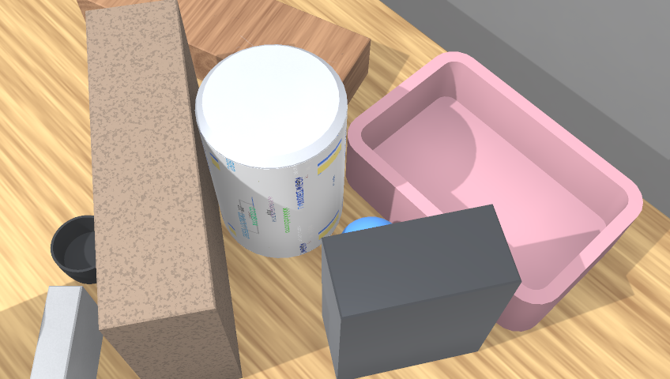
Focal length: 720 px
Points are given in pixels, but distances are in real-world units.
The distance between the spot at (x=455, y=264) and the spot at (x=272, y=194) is 98 mm.
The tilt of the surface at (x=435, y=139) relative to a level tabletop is 0 deg.
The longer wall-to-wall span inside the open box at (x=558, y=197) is 135 mm.
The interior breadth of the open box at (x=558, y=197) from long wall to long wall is 86 mm.
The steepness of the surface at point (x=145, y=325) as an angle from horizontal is 90 deg.
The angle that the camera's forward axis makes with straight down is 29 deg.
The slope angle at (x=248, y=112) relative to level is 0 deg.
